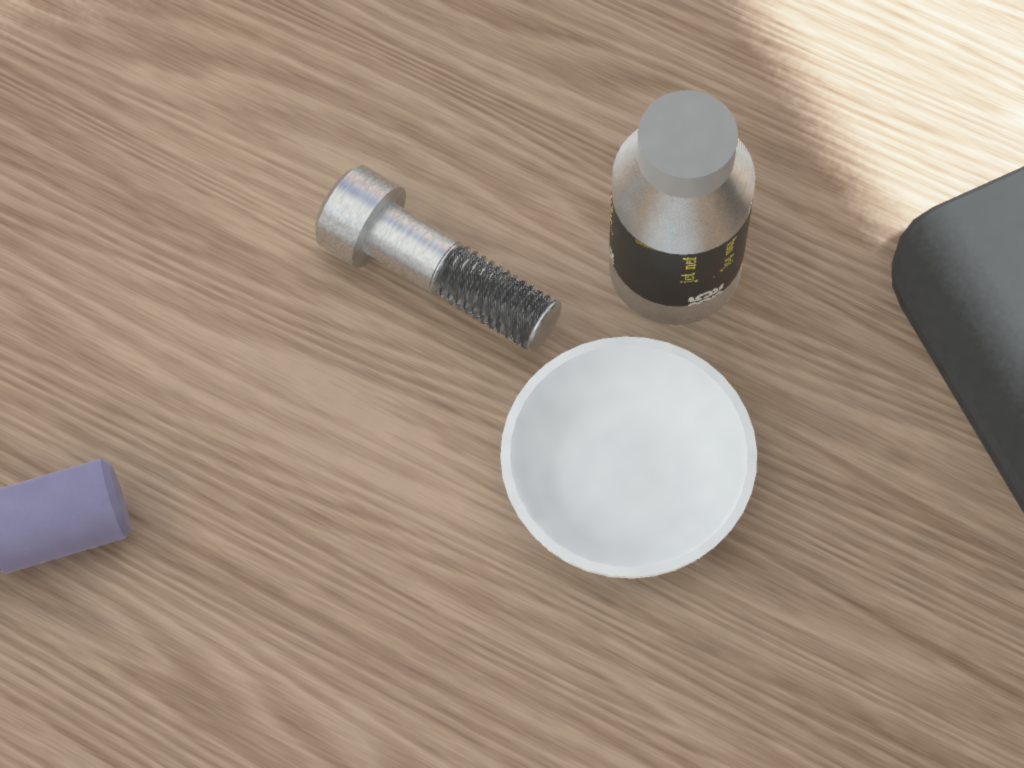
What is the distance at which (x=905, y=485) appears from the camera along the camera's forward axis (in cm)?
73.1

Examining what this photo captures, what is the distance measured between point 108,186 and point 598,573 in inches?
8.78

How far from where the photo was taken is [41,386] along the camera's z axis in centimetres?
75.2

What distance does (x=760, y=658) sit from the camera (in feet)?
2.332

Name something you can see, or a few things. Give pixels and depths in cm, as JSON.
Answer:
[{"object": "bottle", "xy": [680, 210], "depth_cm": 68.9}, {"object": "bowl", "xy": [628, 457], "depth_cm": 73.3}]

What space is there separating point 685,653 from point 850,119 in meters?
0.200

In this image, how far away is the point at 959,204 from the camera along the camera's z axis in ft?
2.488

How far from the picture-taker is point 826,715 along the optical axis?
0.703 m

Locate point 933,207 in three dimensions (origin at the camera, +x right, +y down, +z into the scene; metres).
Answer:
(0.142, -0.059, 0.760)

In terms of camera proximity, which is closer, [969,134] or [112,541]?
[112,541]

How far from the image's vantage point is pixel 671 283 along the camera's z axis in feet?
2.379

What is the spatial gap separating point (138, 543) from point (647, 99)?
9.16 inches

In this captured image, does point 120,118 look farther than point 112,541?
Yes

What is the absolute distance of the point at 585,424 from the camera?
2.420 feet

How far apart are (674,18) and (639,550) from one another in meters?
0.200

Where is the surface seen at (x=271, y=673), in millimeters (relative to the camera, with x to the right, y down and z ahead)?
(-76, 91, 713)

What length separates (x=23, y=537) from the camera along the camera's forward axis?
70.5 cm
